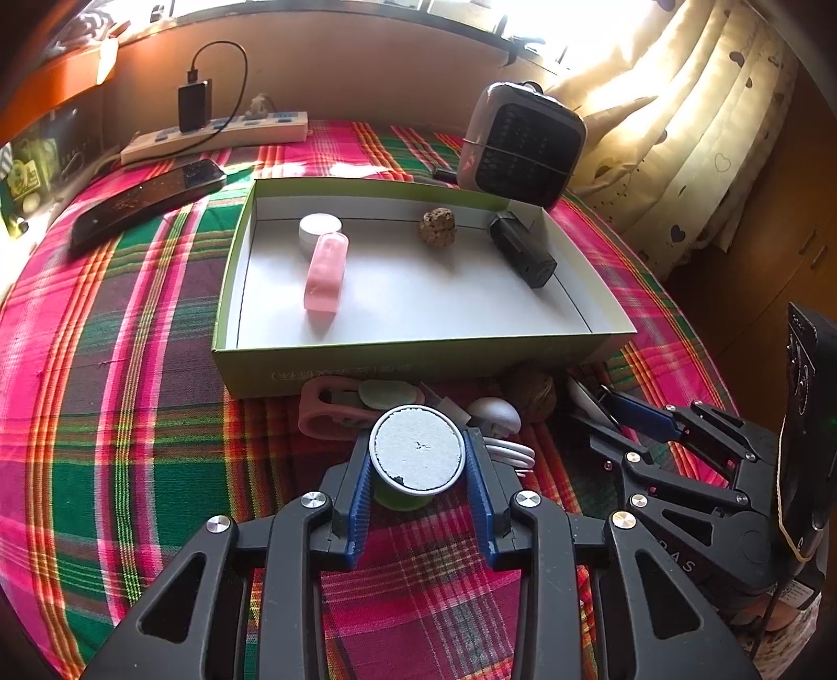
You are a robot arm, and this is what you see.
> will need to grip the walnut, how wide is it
It measures about 2.6 centimetres.
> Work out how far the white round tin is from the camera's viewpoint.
Close to 17.7 centimetres.
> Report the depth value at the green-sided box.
The depth is 13.7 centimetres.
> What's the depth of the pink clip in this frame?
Its depth is about 15.2 centimetres.
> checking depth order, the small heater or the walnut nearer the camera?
The walnut is in front.
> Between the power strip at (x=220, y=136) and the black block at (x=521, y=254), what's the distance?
35.9 centimetres or so.
